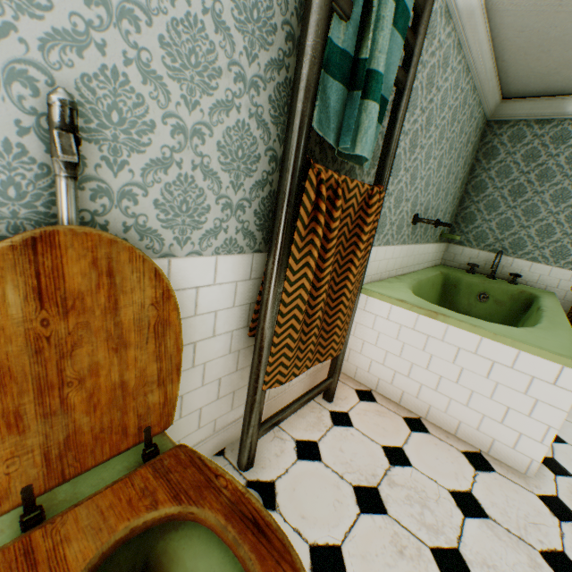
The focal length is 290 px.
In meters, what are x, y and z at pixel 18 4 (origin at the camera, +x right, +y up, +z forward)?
(-0.58, 0.61, 0.62)

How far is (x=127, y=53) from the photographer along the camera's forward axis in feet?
2.57

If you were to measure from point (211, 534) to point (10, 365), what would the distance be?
75cm

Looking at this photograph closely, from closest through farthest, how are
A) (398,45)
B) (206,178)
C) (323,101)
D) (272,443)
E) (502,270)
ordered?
(206,178), (323,101), (398,45), (272,443), (502,270)

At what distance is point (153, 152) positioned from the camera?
2.99 ft

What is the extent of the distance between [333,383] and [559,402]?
1354 millimetres

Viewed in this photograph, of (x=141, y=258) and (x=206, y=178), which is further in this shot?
(x=206, y=178)

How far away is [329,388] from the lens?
220cm

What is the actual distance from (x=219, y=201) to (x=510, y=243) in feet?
15.0

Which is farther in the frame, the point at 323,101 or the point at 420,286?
the point at 420,286

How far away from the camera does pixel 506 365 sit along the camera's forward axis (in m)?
1.86

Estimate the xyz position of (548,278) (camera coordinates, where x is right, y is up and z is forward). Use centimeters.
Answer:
(357, 10, 389)

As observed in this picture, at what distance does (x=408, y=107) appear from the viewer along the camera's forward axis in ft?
7.06

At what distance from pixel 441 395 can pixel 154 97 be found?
244cm

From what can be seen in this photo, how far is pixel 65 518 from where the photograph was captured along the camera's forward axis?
74 cm

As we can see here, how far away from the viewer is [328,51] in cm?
110

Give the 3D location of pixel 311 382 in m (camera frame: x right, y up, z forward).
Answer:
(0.21, -0.78, 2.33)

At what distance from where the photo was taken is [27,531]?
707 millimetres

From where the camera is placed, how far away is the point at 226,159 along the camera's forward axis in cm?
112

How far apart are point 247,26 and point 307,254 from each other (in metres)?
0.86

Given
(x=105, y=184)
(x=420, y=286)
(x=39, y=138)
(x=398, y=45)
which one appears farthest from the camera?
(x=420, y=286)

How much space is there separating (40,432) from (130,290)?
1.36 ft

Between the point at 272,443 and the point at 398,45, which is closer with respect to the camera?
the point at 398,45
